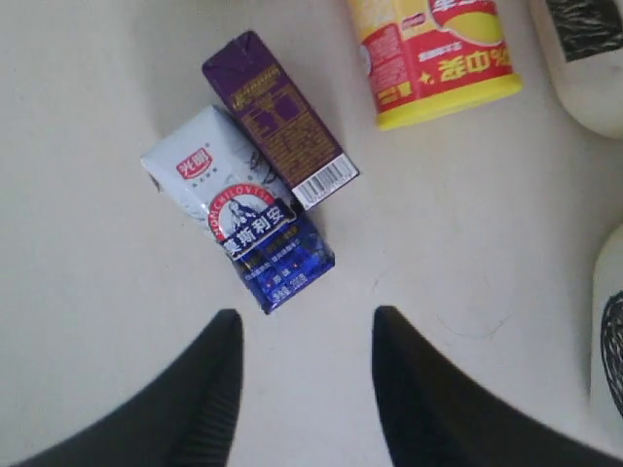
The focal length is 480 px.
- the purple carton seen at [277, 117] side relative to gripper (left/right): left
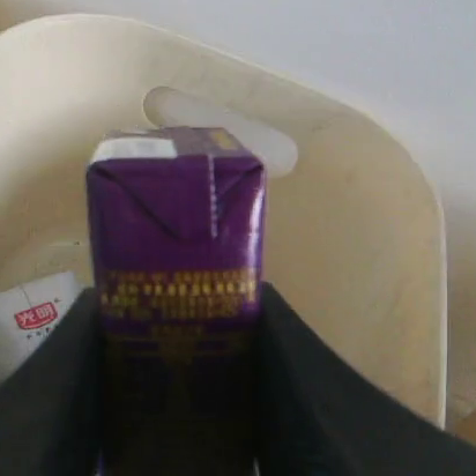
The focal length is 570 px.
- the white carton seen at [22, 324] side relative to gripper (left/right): left
